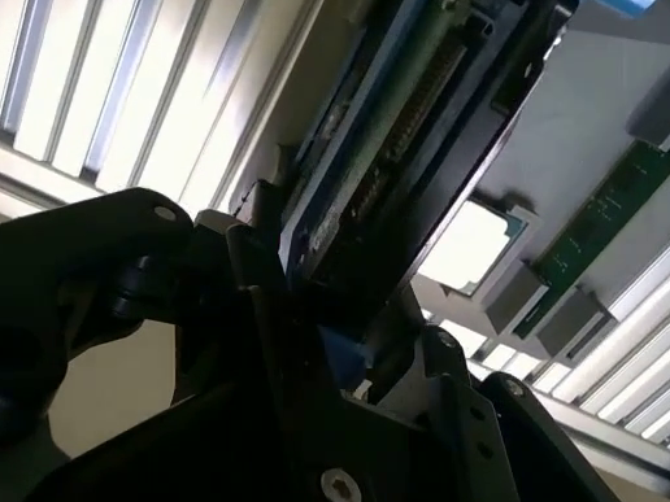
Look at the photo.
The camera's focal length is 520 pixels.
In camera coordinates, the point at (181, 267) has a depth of 10.3cm.
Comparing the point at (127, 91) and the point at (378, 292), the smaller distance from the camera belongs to the point at (378, 292).
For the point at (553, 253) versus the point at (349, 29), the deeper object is the point at (553, 253).
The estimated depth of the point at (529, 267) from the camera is 26.8cm.
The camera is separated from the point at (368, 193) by 9.7cm.
